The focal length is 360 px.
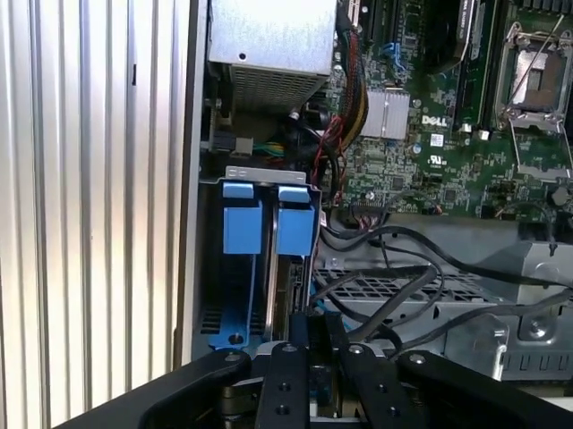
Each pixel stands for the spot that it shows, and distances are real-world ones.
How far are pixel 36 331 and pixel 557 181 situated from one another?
0.54 m

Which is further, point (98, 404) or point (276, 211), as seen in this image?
point (98, 404)

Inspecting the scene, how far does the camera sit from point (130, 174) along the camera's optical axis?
13.04 inches

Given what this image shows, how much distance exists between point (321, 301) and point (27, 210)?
0.28m

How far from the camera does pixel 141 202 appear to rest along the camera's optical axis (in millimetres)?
336

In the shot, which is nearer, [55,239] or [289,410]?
[289,410]

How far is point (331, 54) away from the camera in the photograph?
0.18 metres

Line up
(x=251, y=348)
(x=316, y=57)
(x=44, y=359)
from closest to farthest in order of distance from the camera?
(x=316, y=57), (x=251, y=348), (x=44, y=359)

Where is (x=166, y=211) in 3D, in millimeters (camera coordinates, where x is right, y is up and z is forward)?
(-114, 8, 340)

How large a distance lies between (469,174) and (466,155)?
0.02m

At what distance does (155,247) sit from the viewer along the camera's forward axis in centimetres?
34.3

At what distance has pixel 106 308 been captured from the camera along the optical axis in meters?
0.34

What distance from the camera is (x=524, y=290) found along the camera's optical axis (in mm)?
290

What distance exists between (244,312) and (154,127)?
0.623 ft

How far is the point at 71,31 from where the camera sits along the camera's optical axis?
30.7cm

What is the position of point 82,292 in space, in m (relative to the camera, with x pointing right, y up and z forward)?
(-0.195, -0.071, 0.338)

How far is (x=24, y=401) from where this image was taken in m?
0.34

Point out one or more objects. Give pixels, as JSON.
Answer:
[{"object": "perforated metal cage", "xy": [423, 291]}, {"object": "disk wire", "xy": [397, 300]}]
